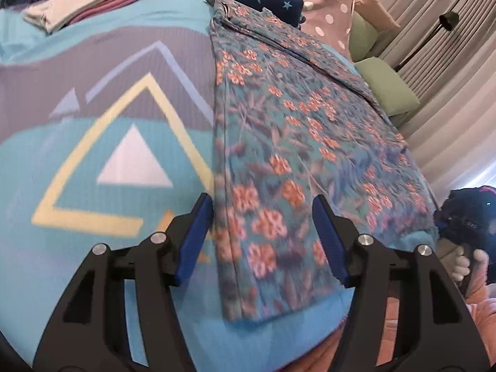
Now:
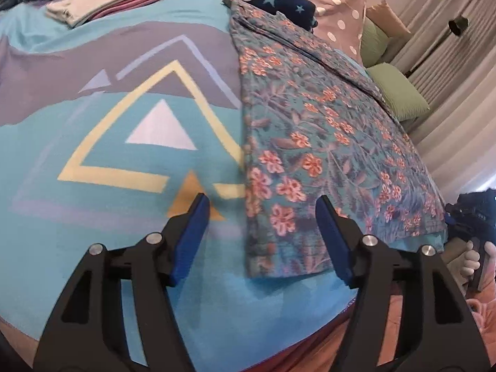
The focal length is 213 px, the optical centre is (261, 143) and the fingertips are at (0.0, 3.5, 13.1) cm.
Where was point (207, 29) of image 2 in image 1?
[185, 33]
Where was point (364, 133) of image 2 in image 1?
[353, 142]
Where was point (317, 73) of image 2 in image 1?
[304, 75]
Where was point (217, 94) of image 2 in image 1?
[193, 114]
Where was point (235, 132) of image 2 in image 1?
[210, 162]
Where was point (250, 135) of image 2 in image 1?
[224, 165]
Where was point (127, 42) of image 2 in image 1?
[101, 51]
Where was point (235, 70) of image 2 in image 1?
[212, 81]
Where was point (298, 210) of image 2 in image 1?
[278, 247]
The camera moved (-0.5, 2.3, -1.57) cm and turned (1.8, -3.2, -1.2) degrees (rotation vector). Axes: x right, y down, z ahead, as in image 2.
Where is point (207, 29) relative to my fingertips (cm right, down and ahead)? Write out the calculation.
Same point in image 1: (185, 33)
Lens distortion: noticeable, but triangulation still works here
With the camera's turn undone = (185, 33) rotated by (-1.8, 3.2, 1.2) degrees = (201, 42)
Shift in y = 42 − 29 = 13 px
Pixels from centre = 42 − 143 = -101 px
Depth = (focal length × move down − pixels from centre × move ahead) ÷ shift = (213 × 2.3 − (-101) × (-1.57)) ÷ 13 = (489.9 − 158.57) ÷ 13 = 331.33 ÷ 13 = 25.5 cm
Right of the camera ≈ -7.3 cm
Down from the camera ≈ -15.6 cm
Offset = (right, down, depth) − fingertips = (-7.3, -15.6, 25.5) − (0.0, 3.5, 13.1) = (-7.3, -19.1, 12.4) cm
Would closing now pinch that exact spot? no
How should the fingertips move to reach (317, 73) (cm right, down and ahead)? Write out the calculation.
Same point in image 1: (304, 75)
Lens distortion: too large to triangulate
Depth by eye ≈ 32.3 cm
Right of the camera ≈ 9.0 cm
Down from the camera ≈ -11.4 cm
Offset = (right, down, depth) − fingertips = (9.0, -11.4, 32.3) − (0.0, 3.5, 13.1) = (9.0, -14.9, 19.2) cm
Would closing now pinch that exact spot? no
